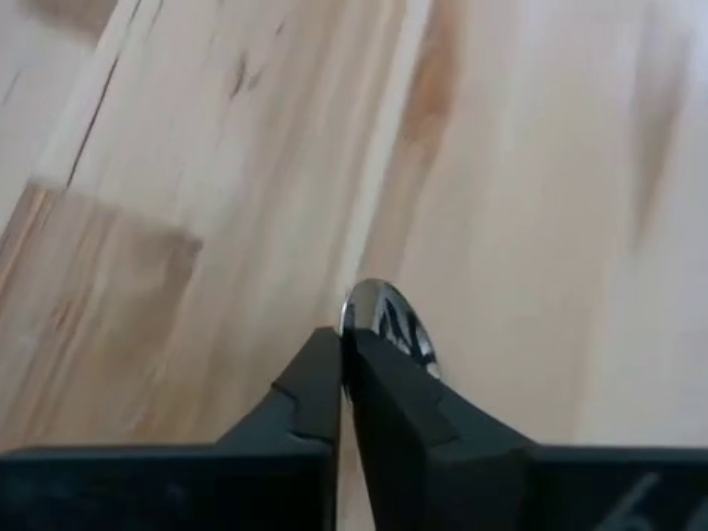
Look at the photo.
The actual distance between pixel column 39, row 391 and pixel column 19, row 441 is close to 11 mm.
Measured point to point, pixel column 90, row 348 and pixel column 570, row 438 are 153 mm apart.
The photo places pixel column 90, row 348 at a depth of 109 mm.
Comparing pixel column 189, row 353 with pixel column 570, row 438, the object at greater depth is pixel column 570, row 438.
